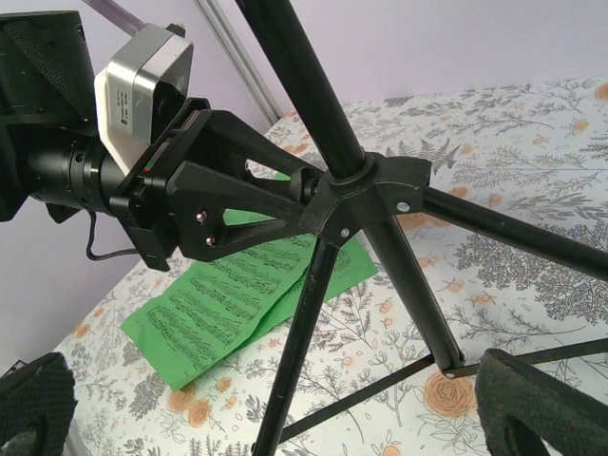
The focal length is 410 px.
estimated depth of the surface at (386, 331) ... 39.7 centimeters
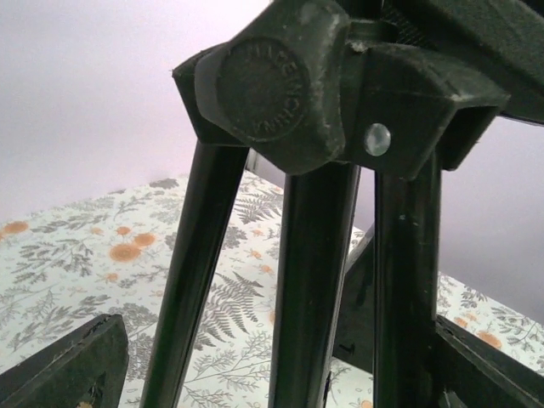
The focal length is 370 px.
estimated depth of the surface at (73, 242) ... 50.0 centimeters
